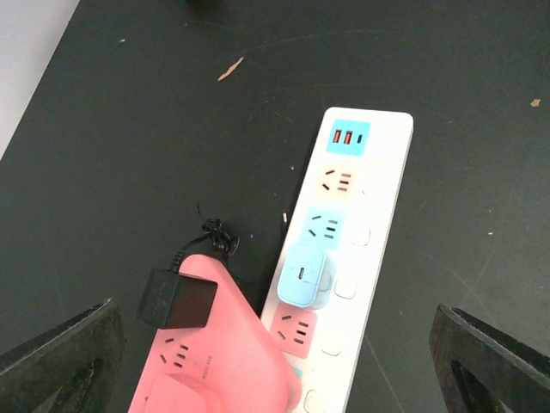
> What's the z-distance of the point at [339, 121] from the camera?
11.9 inches.
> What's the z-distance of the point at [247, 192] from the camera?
13.5 inches.
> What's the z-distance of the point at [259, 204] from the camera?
13.2 inches.
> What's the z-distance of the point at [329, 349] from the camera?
9.6 inches.
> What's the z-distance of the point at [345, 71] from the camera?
14.0 inches.
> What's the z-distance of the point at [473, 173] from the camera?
11.0 inches.
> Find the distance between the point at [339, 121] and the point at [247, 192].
4.5 inches.
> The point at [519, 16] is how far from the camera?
12.3 inches.
